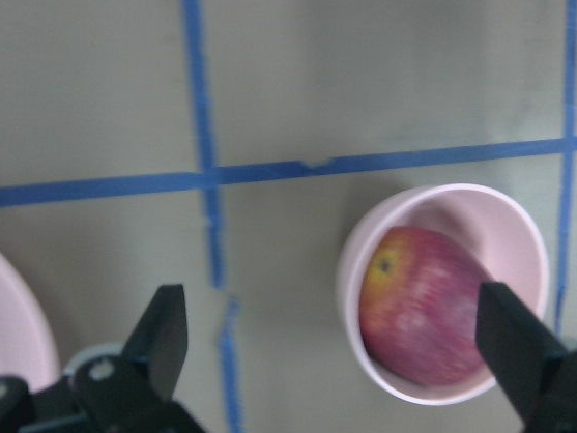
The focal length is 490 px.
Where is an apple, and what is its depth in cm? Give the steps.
Pixel: (422, 282)
Edges: (415, 383), (430, 231)
Size in pixels = sqrt((430 - 415)^2 + (383 - 231)^2) = 153 px
Physical size: about 7.9 cm
Distance = focal length * physical size / size in pixels = 490 * 7.9 / 153 = 25.3 cm
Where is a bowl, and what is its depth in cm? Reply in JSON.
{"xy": [481, 218], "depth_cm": 28.4}
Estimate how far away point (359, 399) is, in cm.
31.3
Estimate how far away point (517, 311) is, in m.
0.125
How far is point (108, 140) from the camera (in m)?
0.243
